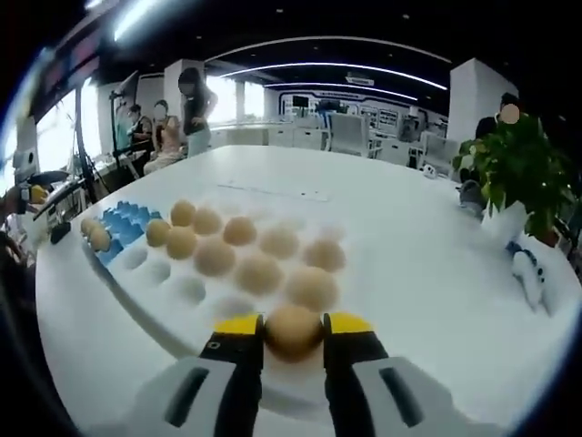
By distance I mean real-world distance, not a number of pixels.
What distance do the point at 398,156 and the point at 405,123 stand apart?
3.499 feet

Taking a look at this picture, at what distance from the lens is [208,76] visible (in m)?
4.029

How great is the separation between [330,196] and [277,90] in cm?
728.0

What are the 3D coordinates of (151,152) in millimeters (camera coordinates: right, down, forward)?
(-1814, -917, 1821)

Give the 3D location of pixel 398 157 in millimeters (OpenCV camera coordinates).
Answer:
(1315, -830, 2034)

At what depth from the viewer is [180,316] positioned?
0.133 m

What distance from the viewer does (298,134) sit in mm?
2460

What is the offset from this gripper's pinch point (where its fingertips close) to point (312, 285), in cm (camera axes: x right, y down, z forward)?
(0.5, -0.4, 2.7)

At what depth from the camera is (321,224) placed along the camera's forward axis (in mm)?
320

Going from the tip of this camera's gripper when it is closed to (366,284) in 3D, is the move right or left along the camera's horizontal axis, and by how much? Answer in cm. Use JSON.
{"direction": "right", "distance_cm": 7.6}

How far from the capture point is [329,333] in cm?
8.4

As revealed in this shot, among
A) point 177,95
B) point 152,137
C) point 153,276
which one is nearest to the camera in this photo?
point 153,276

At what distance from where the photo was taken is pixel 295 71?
4.869 metres

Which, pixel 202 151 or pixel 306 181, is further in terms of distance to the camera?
pixel 202 151

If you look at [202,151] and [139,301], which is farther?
[202,151]

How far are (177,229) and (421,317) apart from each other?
12.39 inches

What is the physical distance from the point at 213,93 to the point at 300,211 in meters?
1.841

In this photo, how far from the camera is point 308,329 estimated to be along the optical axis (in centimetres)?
9.6

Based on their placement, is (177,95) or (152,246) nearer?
(152,246)

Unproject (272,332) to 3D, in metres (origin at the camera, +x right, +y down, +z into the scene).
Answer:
(-0.012, 0.061, 0.096)

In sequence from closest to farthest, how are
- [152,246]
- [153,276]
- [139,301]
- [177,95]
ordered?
[139,301] → [153,276] → [152,246] → [177,95]

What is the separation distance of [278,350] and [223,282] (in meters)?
0.097

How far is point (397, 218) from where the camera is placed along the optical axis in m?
0.349

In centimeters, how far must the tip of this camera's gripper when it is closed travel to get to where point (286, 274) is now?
5.1

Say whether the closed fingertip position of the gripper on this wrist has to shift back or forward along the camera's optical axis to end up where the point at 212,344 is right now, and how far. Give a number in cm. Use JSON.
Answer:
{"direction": "back", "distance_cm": 6.0}

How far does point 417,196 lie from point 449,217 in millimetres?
121

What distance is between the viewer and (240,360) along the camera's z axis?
0.058m
